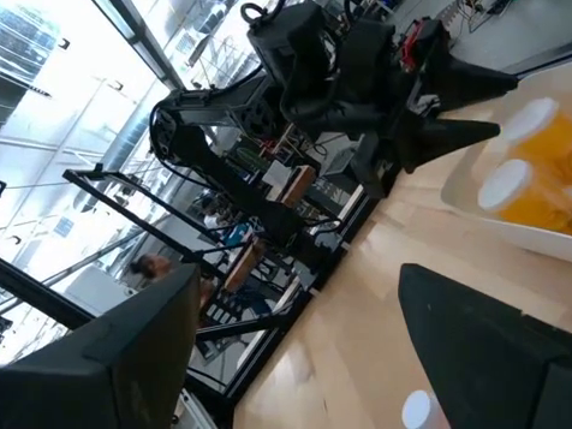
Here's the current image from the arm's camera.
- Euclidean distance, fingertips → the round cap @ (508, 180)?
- About 10.2 inches straight-line.
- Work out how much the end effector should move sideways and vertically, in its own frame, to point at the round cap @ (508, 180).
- Move 6.8 inches right and 1.1 inches down.
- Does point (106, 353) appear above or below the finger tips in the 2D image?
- Point (106, 353) appears below the finger tips in the 2D image.
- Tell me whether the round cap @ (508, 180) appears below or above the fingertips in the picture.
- In the picture, the round cap @ (508, 180) is above the fingertips.
